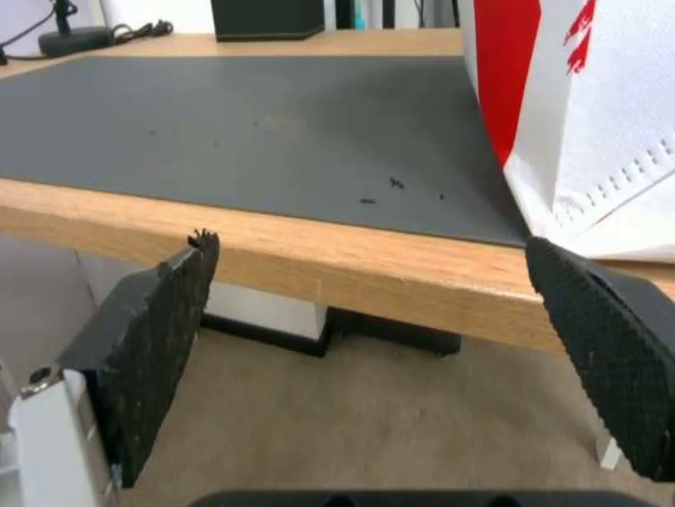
Estimate the depth separation of the spot at x=410, y=362 relative to the mat at x=205, y=132. (in centimetres)
Answer:
93.4 cm.
Check which of the spot at x=179, y=164 and the spot at x=307, y=260 is farther from the camera.
Answer:
The spot at x=179, y=164.
How far back from the lens is the spot at x=500, y=408 (centimetres)?
Answer:
117.4 cm.
